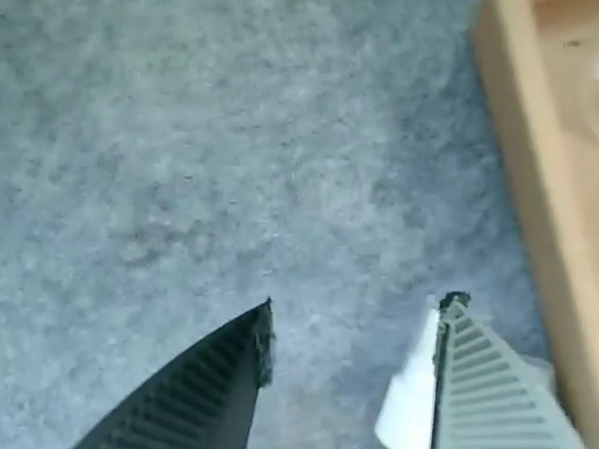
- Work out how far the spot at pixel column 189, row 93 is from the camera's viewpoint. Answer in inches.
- 6.2 in
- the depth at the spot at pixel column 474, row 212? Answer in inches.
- 5.7 in
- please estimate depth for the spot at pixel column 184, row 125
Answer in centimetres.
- 15.8 cm
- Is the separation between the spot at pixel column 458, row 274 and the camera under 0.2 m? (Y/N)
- Y
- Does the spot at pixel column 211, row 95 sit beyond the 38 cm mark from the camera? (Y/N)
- N
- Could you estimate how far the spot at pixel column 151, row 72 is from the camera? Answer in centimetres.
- 15.8 cm
